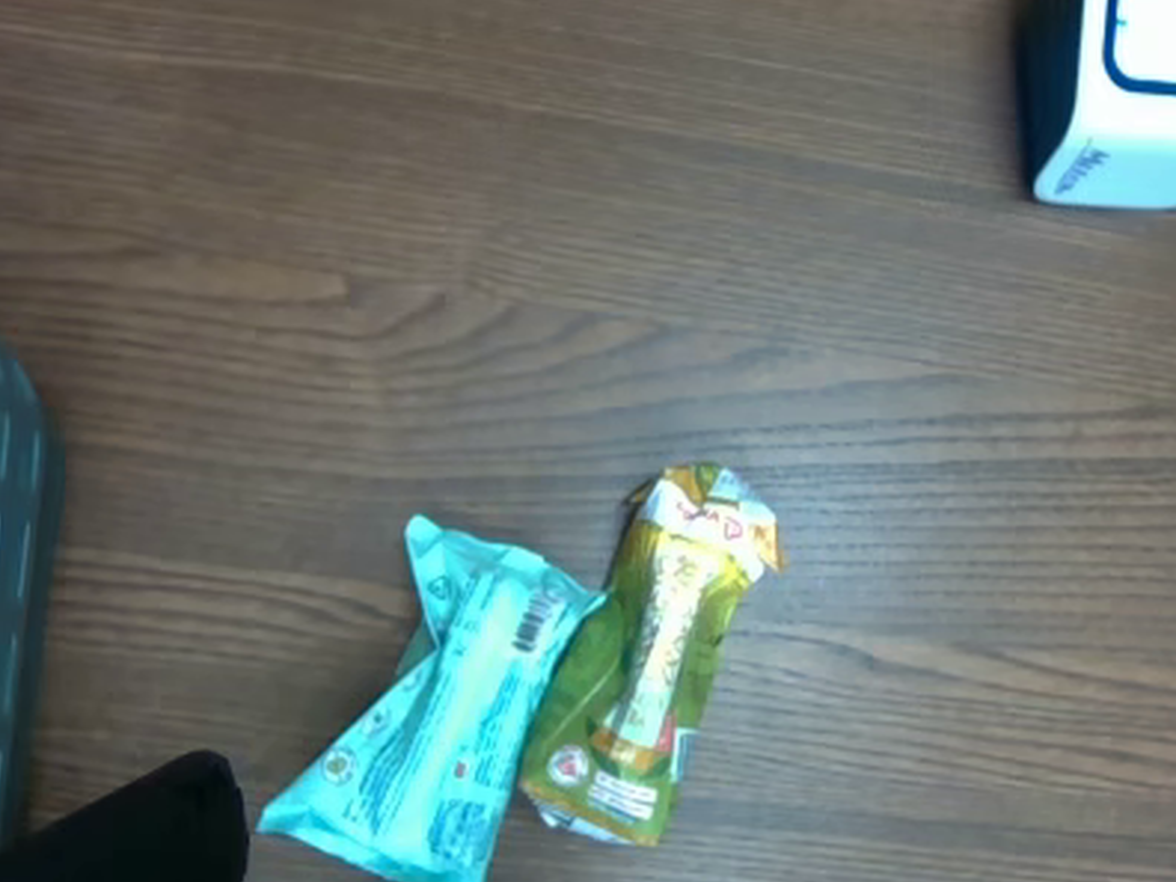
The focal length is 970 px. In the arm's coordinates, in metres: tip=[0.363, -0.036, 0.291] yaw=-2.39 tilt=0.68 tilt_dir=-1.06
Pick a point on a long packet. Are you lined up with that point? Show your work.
Long packet: at (622, 714)
Spot straight below the gripper: (594, 704)
Error right in the image ≈ 0.010 m
Error up in the image ≈ -0.004 m
Image right, in the arm's axes = (cos(yaw), sin(yaw)) = (cos(-2.39), sin(-2.39)) = (-0.731, -0.683)
Image up, in the arm's axes = (-sin(yaw), cos(yaw)) = (0.683, -0.731)
Move = error right · image right + error up · image up = 0.010 · (-0.731, -0.683) + (-0.004) · (0.683, -0.731) = (-0.010, -0.004) m
Goal = tip + move = (0.363, -0.036) + (-0.010, -0.004) = (0.353, -0.040) m
Distance to move = √((-0.010)² + (-0.004)²) = 0.011 m
Lined up (within 0.02 m)? 0.011 < 0.02, so yes
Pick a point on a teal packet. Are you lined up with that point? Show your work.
Teal packet: at (396, 803)
Spot straight below the gripper: (594, 704)
Error right in the image ≈ -0.067 m
Error up in the image ≈ -0.034 m
Image right, in the arm's axes = (cos(yaw), sin(yaw)) = (cos(-2.39), sin(-2.39)) = (-0.731, -0.683)
Image up, in the arm's axes = (-sin(yaw), cos(yaw)) = (0.683, -0.731)
Move = error right · image right + error up · image up = -0.067 · (-0.731, -0.683) + (-0.034) · (0.683, -0.731) = (0.026, 0.071) m
Goal = tip + move = (0.363, -0.036) + (0.026, 0.071) = (0.389, 0.035) m
Distance to move = √(0.026² + 0.071²) = 0.076 m
Lined up (within 0.02 m)? 0.076 ≥ 0.02, so no
